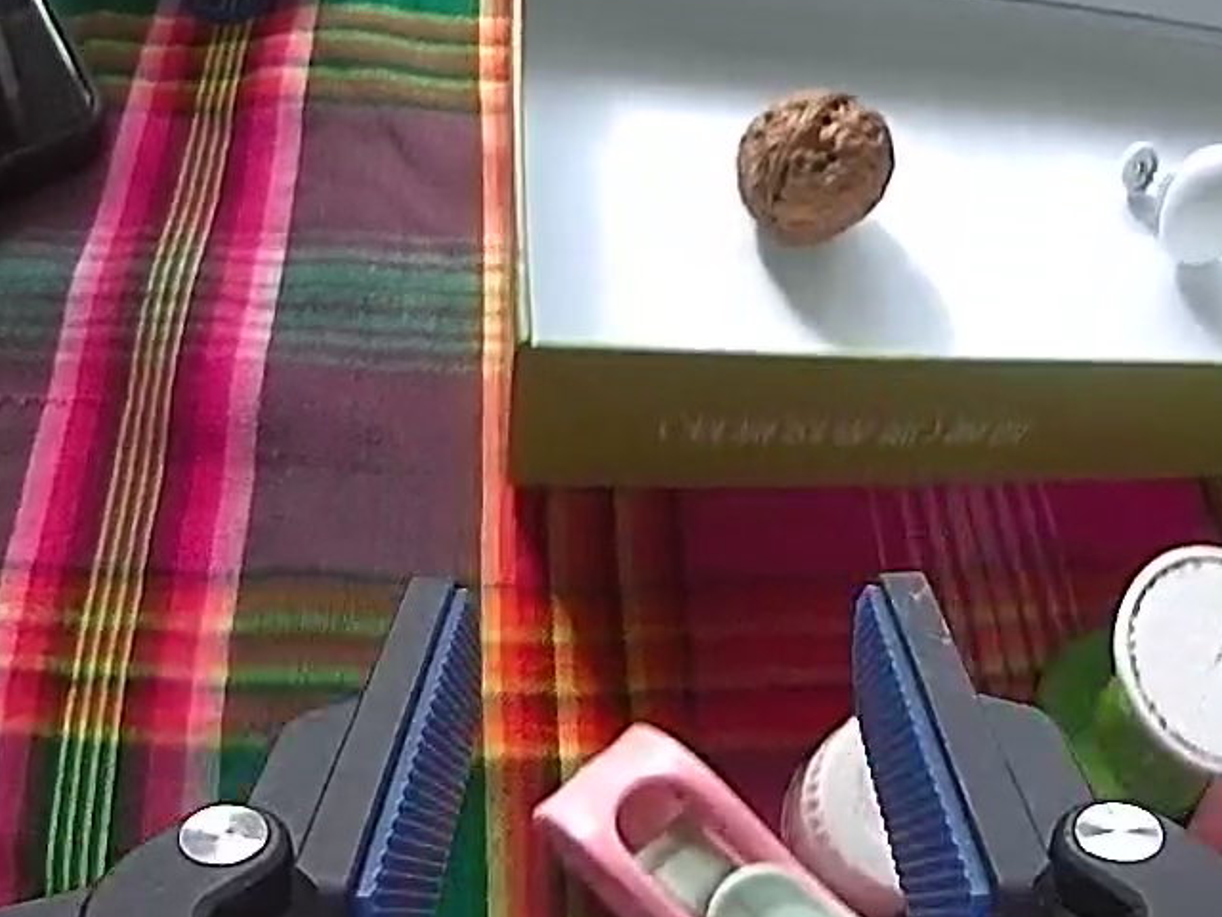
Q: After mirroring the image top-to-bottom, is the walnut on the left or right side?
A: right
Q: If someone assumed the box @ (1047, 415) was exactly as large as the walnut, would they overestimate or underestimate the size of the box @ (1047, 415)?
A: underestimate
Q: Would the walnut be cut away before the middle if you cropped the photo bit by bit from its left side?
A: no
